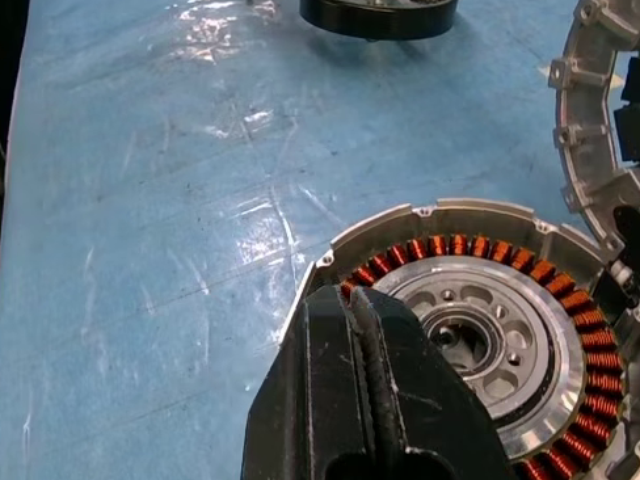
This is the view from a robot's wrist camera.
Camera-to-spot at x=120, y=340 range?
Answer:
In camera coordinates, the spot at x=120, y=340 has a depth of 18.7cm.
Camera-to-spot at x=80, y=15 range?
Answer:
In camera coordinates, the spot at x=80, y=15 has a depth of 39.7cm.
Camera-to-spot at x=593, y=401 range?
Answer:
In camera coordinates, the spot at x=593, y=401 has a depth of 12.3cm.
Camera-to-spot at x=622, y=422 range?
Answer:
In camera coordinates, the spot at x=622, y=422 has a depth of 12.4cm.
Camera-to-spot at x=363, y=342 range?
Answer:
In camera coordinates, the spot at x=363, y=342 has a depth of 7.8cm.
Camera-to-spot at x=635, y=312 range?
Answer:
In camera coordinates, the spot at x=635, y=312 has a depth of 13.1cm.
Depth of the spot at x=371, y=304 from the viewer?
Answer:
The spot at x=371, y=304 has a depth from the camera of 8.5cm.
